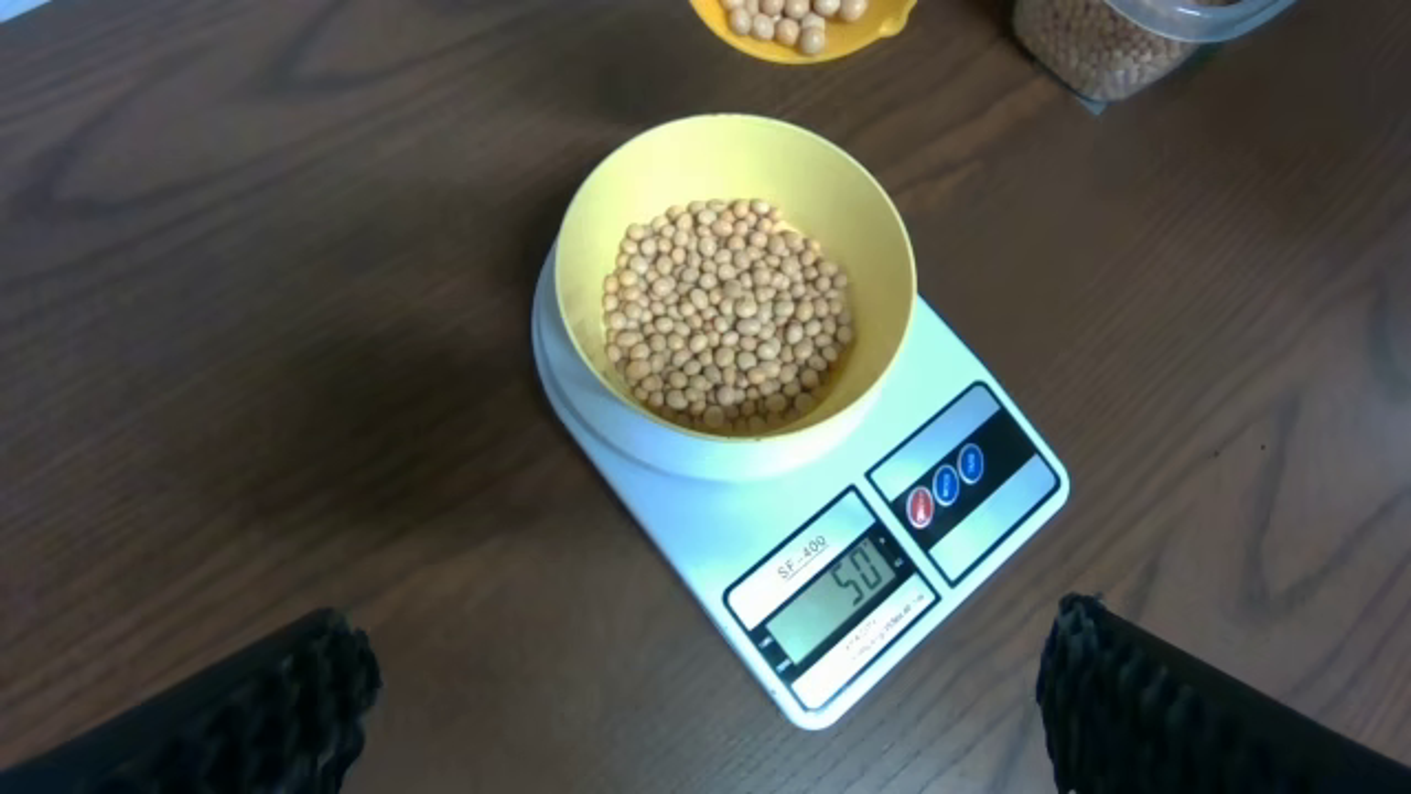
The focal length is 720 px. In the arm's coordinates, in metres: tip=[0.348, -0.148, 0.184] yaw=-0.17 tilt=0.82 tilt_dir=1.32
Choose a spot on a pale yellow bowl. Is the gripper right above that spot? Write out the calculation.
Pale yellow bowl: at (702, 157)
Where the gripper would land: (663, 663)
Offset right in the image ≈ 0.007 m
Offset up in the image ≈ 0.176 m
Image right, in the arm's axes = (cos(yaw), sin(yaw)) = (cos(-0.17), sin(-0.17)) = (0.986, -0.169)
Image up, in the arm's axes = (-sin(yaw), cos(yaw)) = (0.169, 0.986)
Move = offset right * image right + offset up * image up = 0.007 * (0.986, -0.169) + 0.176 * (0.169, 0.986) = (0.037, 0.172) m
Target = tip + move = (0.348, -0.148) + (0.037, 0.172) = (0.385, 0.024) m
Distance to move = sqrt(0.037^2 + 0.172^2) = 0.176 m
Lined up (within 0.02 m)? 0.176 >= 0.02, so no
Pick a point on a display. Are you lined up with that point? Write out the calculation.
Display: at (860, 574)
Where the gripper would land: (663, 663)
Offset right in the image ≈ 0.073 m
Offset up in the image ≈ 0.032 m
Image right, in the arm's axes = (cos(yaw), sin(yaw)) = (cos(-0.17), sin(-0.17)) = (0.986, -0.169)
Image up, in the arm's axes = (-sin(yaw), cos(yaw)) = (0.169, 0.986)
Move = offset right * image right + offset up * image up = 0.073 * (0.986, -0.169) + 0.032 * (0.169, 0.986) = (0.077, 0.019) m
Target = tip + move = (0.348, -0.148) + (0.077, 0.019) = (0.425, -0.129) m
Distance to move = sqrt(0.077^2 + 0.019^2) = 0.079 m
Lined up (within 0.02 m)? 0.079 >= 0.02, so no
